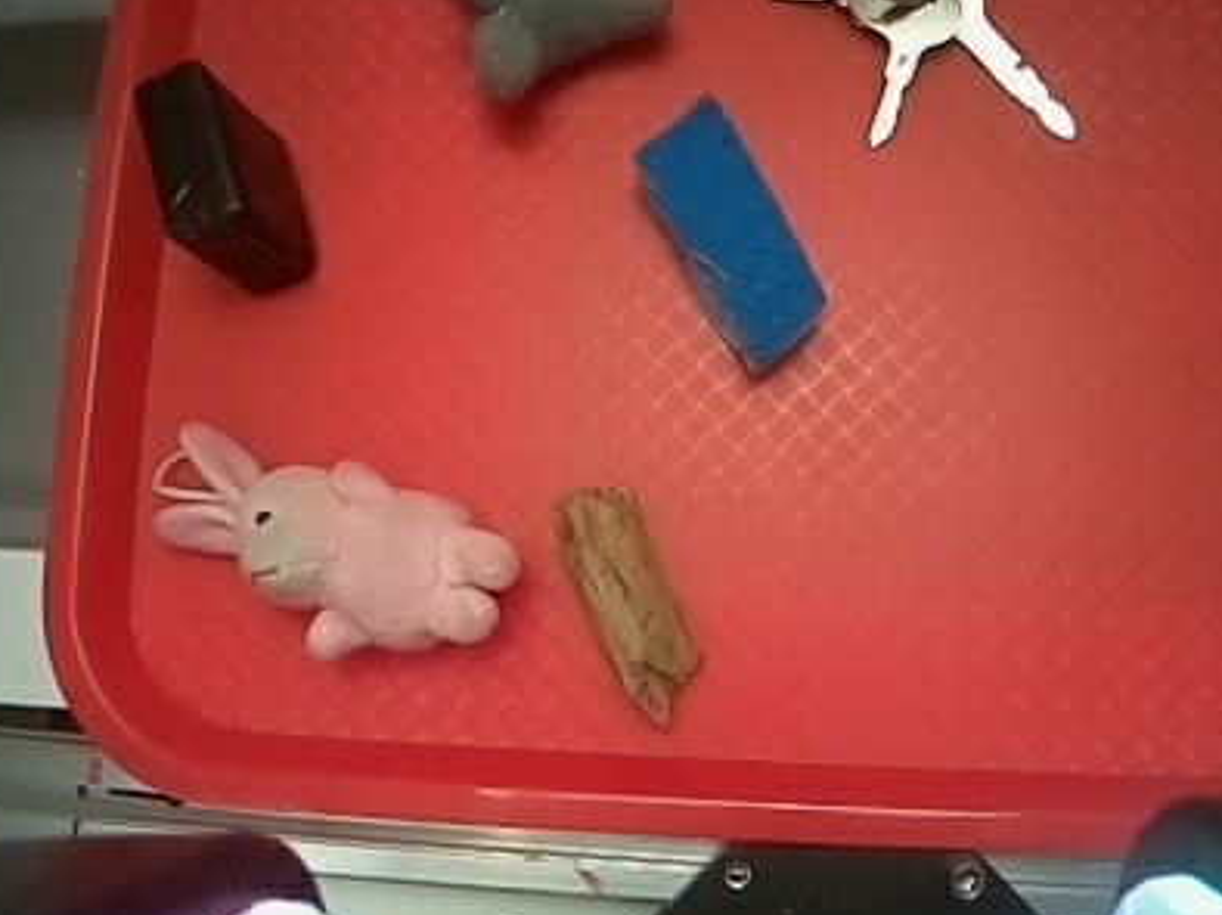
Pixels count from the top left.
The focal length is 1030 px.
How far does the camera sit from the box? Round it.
Relative to the camera, the box sits at a depth of 10in.
